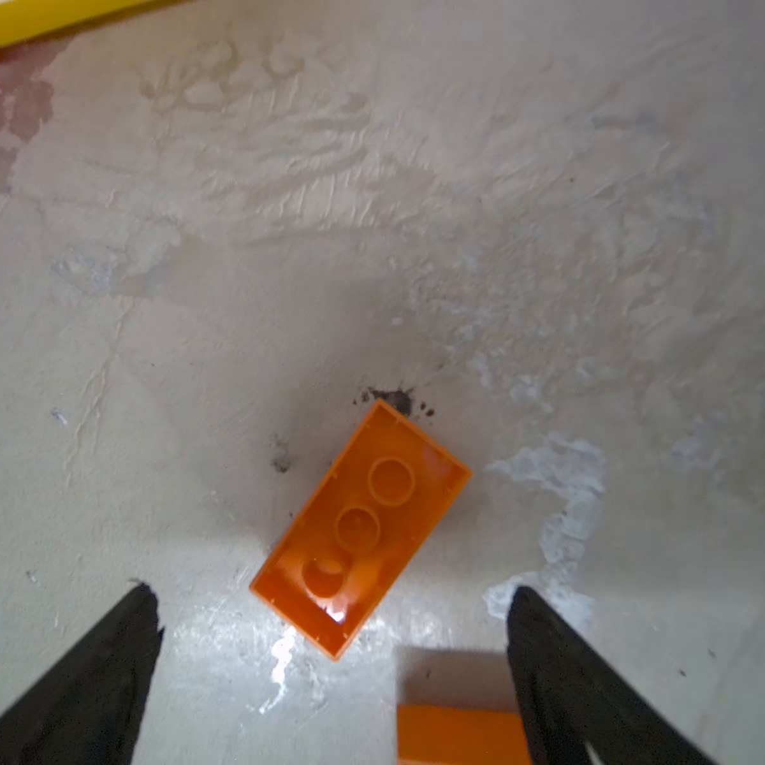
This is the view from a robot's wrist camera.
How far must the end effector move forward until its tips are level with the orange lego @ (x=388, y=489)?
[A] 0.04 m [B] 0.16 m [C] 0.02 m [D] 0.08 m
A
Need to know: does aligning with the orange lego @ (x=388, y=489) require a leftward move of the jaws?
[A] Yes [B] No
B
